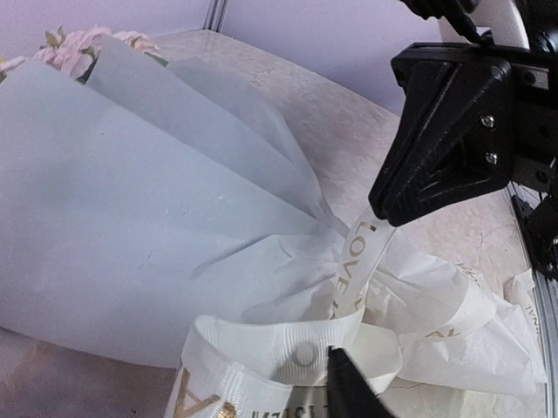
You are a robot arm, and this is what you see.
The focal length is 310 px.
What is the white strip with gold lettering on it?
It is a ribbon with gold lettering printed on it.

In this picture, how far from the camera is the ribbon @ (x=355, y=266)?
Close to 5.0in.

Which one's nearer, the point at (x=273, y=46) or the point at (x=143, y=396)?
The nearer one is the point at (x=143, y=396).

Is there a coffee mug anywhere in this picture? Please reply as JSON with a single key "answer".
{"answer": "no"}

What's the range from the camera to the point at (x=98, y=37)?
I'd say 8.5in.

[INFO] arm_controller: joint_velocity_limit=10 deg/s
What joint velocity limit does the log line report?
The log line reports a joint velocity limit of 10 deg/s.

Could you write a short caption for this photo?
A black robotic gripper reaches toward a ribbon tied around a bouquet in pale wrapping.

